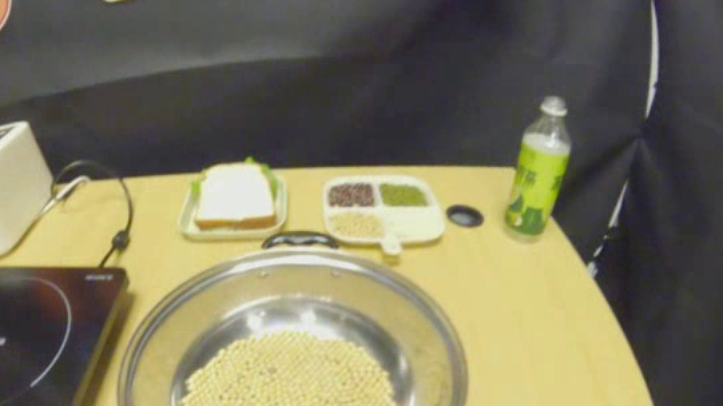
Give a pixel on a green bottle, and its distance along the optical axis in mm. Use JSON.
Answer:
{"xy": [537, 154], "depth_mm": 509}

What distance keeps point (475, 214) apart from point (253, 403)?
17.38 inches

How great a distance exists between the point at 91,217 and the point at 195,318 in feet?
1.186

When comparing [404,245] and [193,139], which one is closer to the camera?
[404,245]

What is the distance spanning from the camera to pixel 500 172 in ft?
2.531

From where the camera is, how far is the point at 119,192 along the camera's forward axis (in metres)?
0.656

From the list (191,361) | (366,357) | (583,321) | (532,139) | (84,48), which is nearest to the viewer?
(191,361)

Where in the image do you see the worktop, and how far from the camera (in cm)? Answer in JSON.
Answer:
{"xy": [557, 366], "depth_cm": 39.8}

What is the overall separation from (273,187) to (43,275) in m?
0.351

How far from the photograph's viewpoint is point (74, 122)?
0.683 metres

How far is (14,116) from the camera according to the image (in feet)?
2.097

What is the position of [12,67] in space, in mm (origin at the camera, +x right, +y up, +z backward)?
(-624, 332, -590)

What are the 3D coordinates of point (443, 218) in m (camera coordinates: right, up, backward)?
(0.116, -0.022, -0.603)

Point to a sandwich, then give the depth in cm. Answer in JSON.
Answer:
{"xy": [234, 200], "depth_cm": 57.4}

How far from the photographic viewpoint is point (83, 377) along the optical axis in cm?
29.1

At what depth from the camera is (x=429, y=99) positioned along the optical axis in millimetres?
829

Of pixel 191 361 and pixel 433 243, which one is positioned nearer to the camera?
pixel 191 361

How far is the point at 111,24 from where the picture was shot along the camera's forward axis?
0.613 metres

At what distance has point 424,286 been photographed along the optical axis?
0.499 m

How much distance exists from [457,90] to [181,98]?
529mm

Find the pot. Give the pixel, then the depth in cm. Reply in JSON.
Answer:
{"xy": [293, 353], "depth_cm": 39.0}
